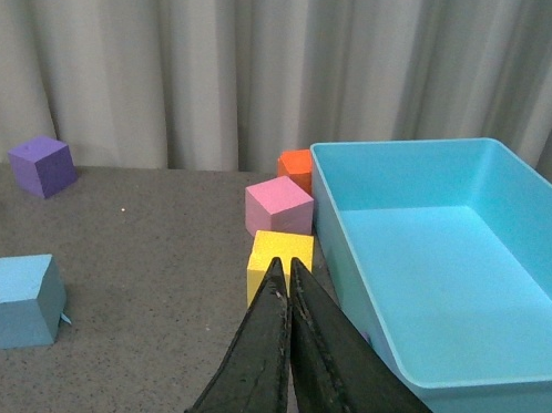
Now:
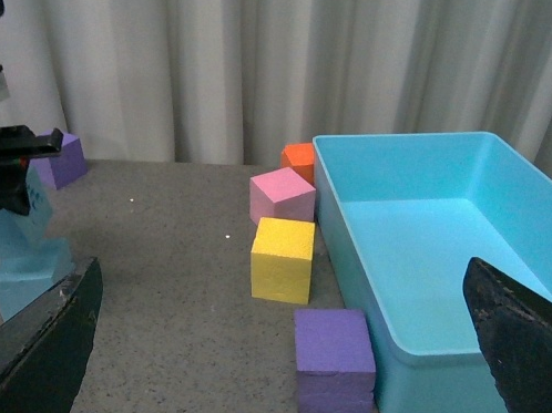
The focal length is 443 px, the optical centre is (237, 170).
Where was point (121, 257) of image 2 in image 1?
[111, 271]
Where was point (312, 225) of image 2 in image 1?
[310, 237]
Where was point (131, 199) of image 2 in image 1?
[122, 209]
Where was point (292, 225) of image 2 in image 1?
[289, 238]
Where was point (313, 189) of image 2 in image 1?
[311, 199]
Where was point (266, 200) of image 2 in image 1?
[262, 212]
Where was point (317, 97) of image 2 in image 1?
[314, 102]
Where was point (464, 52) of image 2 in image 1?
[465, 55]
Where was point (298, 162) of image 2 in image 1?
[295, 170]
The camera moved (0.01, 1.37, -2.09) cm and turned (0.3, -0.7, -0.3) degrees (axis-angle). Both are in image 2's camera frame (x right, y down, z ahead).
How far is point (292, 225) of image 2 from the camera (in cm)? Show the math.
Match in image 1: (289, 238)
Lens distortion: small
With the camera's turn undone = (289, 238) rotated by (-0.3, 0.7, 0.3) degrees = (294, 241)
Shift in y = 241 - 225 = 16 px
Pixels from centre = 241 - 170 = 71 px
Depth = (focal length · move down - pixels from centre · move ahead) / shift = (443 · 1.37 - 71 · (-2.09)) / 16 = (606.91 - (-148.39)) / 16 = 755.3 / 16 = 47.2 cm
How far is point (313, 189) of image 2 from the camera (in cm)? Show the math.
Match in image 1: (311, 199)
Lens distortion: small
With the camera's turn undone = (311, 199) rotated by (-0.3, 0.7, 0.3) degrees = (316, 202)
Shift in y = 202 - 189 = 13 px
Pixels from centre = 202 - 170 = 32 px
Depth = (focal length · move down - pixels from centre · move ahead) / shift = (443 · 1.37 - 32 · (-2.09)) / 13 = (606.91 - (-66.88)) / 13 = 673.79 / 13 = 51.8 cm
